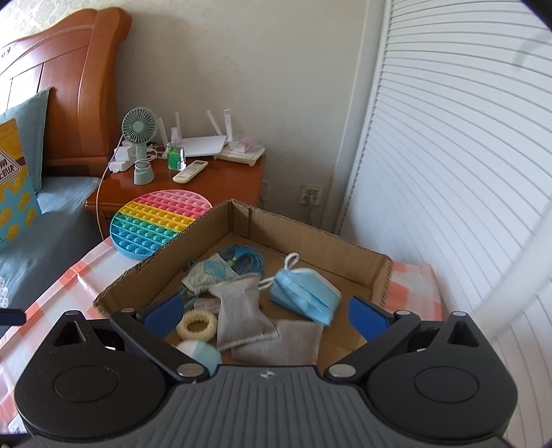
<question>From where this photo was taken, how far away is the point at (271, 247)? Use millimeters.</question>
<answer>397</answer>
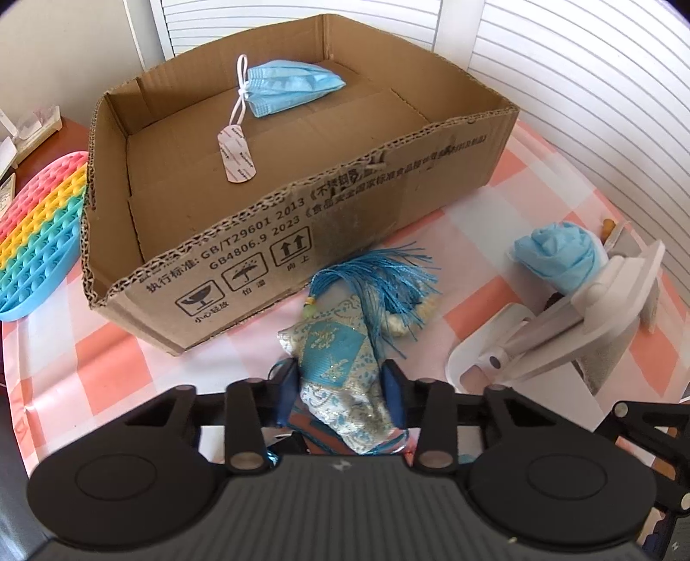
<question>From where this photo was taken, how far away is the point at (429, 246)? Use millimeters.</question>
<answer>204</answer>
